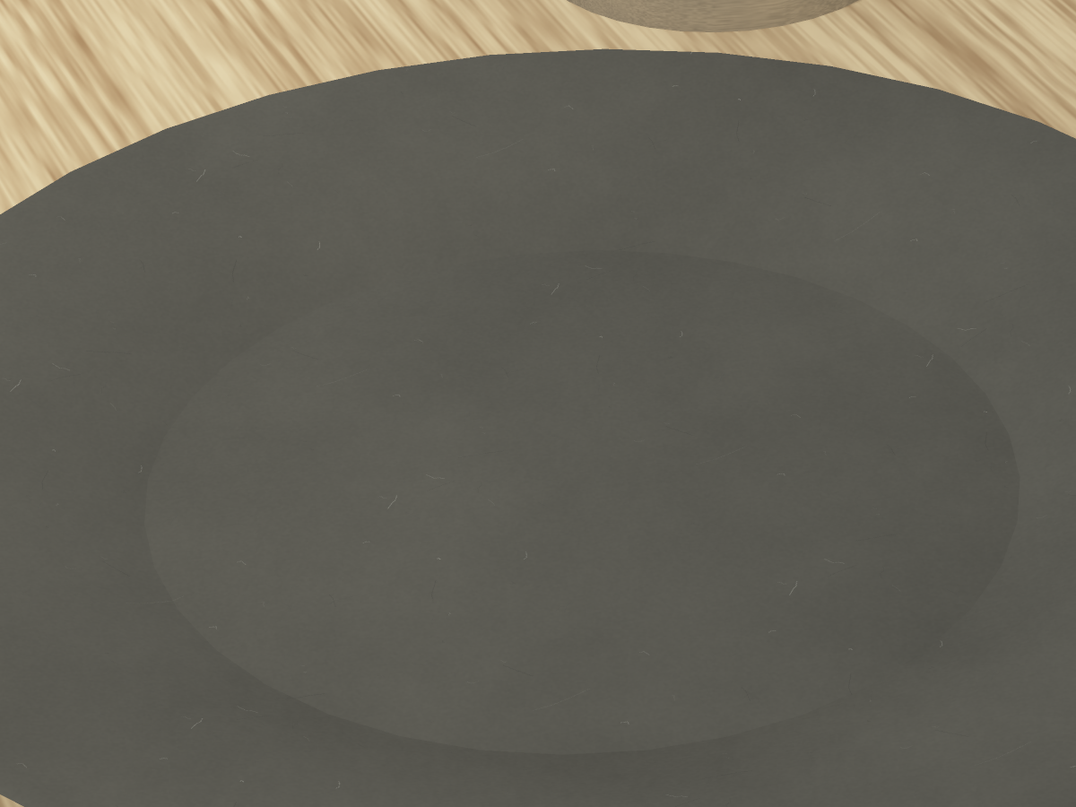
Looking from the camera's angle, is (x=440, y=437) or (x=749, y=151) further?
(x=749, y=151)

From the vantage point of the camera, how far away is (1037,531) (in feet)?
2.032

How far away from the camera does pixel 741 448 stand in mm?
644

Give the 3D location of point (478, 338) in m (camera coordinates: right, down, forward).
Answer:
(-0.010, -0.011, 0.675)

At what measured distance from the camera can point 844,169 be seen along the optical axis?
0.704 metres

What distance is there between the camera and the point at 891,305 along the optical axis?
2.225 ft

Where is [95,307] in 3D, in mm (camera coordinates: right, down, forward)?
(-77, -17, 675)

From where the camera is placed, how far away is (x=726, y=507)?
2.067ft

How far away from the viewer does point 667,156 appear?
71.2 cm

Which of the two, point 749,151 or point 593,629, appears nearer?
point 593,629

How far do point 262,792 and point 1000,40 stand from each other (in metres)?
0.276

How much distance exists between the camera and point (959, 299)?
2.213ft

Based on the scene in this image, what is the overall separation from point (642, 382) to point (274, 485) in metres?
0.067

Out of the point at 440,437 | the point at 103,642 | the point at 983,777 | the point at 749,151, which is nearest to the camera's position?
the point at 983,777

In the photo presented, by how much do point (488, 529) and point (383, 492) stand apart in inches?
0.82

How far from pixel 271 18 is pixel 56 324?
5.35 inches

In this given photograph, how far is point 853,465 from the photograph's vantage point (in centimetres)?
63.9

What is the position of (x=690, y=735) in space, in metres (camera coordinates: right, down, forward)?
(0.023, 0.050, 0.581)

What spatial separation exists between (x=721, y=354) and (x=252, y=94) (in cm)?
13.7

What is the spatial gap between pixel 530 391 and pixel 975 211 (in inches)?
3.57

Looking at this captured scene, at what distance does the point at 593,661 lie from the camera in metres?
0.597

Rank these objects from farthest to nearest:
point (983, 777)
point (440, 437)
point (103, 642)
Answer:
point (440, 437) > point (103, 642) > point (983, 777)

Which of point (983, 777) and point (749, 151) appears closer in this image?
point (983, 777)
